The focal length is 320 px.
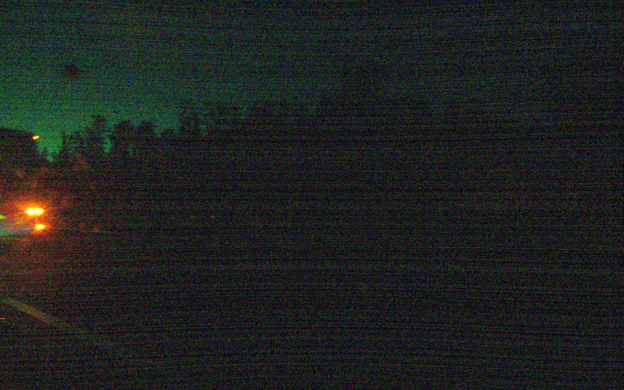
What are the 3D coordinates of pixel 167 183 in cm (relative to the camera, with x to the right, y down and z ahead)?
(-3220, -372, 7086)

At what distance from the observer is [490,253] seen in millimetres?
9783

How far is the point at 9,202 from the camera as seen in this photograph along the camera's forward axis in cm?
991

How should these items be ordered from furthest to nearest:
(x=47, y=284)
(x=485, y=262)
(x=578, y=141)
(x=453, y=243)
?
1. (x=578, y=141)
2. (x=453, y=243)
3. (x=485, y=262)
4. (x=47, y=284)

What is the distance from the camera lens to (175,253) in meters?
9.78

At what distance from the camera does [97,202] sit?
60.8m

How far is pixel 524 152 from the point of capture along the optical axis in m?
37.1

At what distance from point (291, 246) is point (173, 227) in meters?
12.2

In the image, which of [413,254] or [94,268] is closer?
[94,268]

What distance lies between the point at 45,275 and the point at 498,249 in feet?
41.2

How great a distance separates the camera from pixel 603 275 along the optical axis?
6837 millimetres

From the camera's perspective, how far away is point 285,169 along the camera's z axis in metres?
60.2

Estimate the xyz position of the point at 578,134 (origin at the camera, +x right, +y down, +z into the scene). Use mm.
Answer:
(34894, -8409, 41877)

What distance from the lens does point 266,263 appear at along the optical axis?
27.0 feet

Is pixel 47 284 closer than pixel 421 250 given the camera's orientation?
Yes

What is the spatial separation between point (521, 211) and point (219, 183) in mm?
64721

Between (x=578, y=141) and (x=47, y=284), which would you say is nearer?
(x=47, y=284)

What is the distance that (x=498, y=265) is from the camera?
26.0ft

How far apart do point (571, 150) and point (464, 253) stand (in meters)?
43.4

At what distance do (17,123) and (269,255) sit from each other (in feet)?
29.7

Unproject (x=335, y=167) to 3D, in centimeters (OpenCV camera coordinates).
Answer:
(390, -547, 5410)

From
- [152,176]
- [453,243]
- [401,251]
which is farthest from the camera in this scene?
[152,176]

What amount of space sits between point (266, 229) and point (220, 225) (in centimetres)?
364
